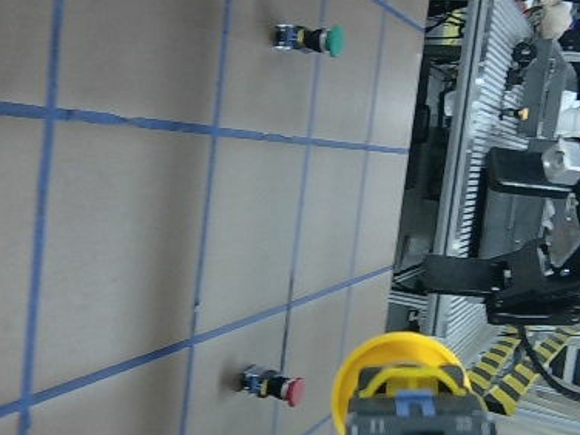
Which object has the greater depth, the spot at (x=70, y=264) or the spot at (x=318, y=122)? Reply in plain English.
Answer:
The spot at (x=318, y=122) is further.
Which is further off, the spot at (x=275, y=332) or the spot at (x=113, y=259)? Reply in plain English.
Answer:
The spot at (x=275, y=332) is further away.
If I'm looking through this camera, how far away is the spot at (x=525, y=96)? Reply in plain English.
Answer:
It's about 236.8 cm away.
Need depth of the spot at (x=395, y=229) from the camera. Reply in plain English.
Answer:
That's 144.4 cm.
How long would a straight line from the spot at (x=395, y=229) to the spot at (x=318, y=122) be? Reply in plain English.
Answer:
Just about 46.6 cm.
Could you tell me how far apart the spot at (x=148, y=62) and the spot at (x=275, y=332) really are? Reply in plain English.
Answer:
46.3 cm or so.
